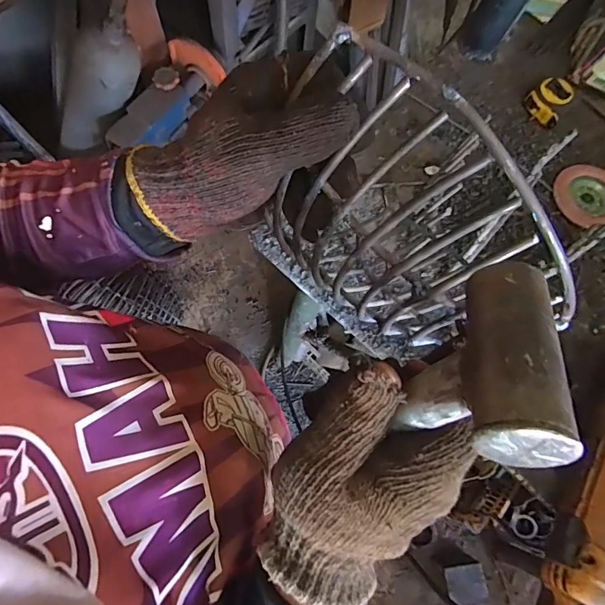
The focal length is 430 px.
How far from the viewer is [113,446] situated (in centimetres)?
24.3

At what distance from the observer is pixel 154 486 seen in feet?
0.826

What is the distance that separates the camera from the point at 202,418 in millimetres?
303

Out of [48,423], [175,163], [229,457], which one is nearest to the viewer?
[48,423]

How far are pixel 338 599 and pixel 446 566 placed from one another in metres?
1.099

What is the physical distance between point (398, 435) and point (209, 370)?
0.176 metres

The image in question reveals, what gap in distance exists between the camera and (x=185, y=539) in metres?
0.256

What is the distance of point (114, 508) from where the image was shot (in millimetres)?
223

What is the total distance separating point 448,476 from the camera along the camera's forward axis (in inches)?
7.82

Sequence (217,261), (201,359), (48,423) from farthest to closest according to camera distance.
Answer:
1. (217,261)
2. (201,359)
3. (48,423)

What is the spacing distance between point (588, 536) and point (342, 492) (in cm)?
32.0

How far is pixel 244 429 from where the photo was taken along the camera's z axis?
1.075ft

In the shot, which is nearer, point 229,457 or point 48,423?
point 48,423

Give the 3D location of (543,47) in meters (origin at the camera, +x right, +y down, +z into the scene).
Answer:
(0.335, -0.358, 0.626)

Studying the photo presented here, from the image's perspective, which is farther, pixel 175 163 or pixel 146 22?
pixel 146 22

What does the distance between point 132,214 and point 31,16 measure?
1464 millimetres

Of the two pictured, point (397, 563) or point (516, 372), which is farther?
point (397, 563)

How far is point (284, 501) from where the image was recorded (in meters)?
0.221

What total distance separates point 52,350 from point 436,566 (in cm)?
121.7

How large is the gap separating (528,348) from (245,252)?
1.331 m

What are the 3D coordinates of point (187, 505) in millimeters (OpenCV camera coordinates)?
(-73, 127, 267)

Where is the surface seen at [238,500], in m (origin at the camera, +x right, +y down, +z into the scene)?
(-0.046, 0.140, 0.305)

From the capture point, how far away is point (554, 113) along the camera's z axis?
0.573 meters
